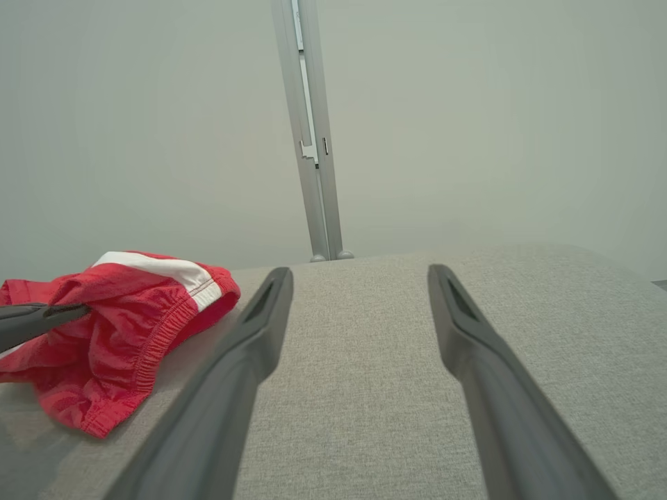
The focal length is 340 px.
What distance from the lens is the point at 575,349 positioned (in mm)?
283

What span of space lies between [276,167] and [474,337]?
2.287 ft

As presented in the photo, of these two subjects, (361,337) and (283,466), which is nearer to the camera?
(283,466)

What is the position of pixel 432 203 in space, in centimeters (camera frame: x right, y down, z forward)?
(22.4, -10.5, 76.0)

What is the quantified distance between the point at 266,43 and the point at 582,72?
2.020 ft

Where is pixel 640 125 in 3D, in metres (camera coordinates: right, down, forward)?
(0.645, -0.263, 0.671)

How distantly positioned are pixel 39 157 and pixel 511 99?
984 millimetres

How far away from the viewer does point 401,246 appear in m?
0.807

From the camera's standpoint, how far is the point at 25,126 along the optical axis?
0.697 meters

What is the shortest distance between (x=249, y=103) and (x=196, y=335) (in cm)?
49.5

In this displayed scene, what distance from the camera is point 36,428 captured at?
271 millimetres

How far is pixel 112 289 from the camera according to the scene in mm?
253

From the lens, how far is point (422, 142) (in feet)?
2.315

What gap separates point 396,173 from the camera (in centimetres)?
73.5

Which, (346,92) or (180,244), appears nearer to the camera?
(346,92)

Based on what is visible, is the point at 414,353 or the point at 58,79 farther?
the point at 58,79

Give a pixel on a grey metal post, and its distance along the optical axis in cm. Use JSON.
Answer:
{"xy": [313, 139], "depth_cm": 71.0}

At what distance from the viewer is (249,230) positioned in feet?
2.589
